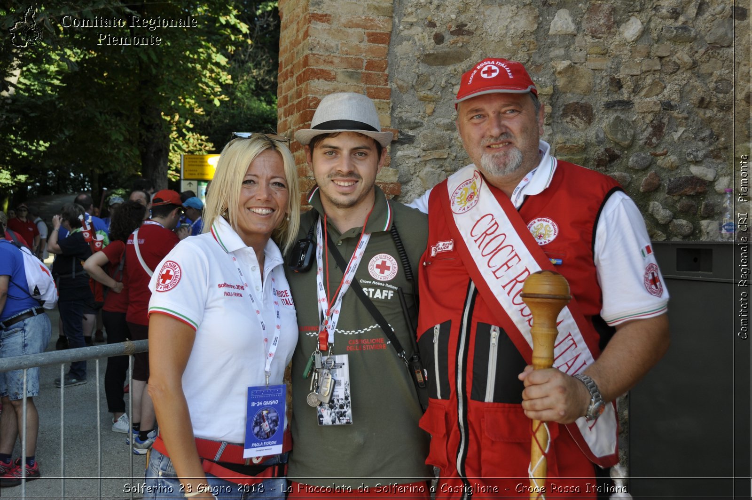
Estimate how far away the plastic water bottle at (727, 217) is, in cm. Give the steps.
Endpoints: (727, 188), (727, 240)
Physical size: about 32.3 cm
Size in the image = 240 - 188 = 52 px
Focal length: about 630 px
Distance = focal length * physical size / size in the image = 630 * 32.3 / 52 = 391.3 cm
